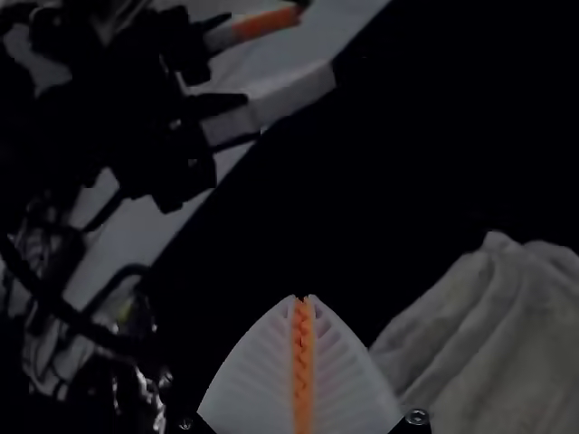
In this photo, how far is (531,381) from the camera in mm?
211

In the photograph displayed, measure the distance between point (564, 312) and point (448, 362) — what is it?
7.0 cm

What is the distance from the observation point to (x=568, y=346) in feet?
0.680

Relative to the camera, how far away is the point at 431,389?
24.6 centimetres

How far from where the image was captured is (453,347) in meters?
0.250

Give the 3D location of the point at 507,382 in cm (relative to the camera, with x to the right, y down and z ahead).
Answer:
(10.7, 7.9, 22.0)

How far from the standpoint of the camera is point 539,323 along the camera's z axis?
0.225m

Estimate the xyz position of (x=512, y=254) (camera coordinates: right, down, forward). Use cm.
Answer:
(12.1, 1.5, 25.5)

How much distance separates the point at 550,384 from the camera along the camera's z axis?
20.3 cm

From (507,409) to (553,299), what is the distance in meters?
0.062

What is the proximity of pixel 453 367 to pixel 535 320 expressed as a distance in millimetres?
51

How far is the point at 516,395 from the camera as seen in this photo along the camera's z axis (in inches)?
8.37

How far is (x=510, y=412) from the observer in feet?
0.685

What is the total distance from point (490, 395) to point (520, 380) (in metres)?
0.018

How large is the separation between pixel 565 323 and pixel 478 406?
0.062m

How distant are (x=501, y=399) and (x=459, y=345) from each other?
0.042 meters

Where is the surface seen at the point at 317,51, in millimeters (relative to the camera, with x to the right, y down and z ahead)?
(24, -206, 553)

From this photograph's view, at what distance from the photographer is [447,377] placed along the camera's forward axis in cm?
24.4
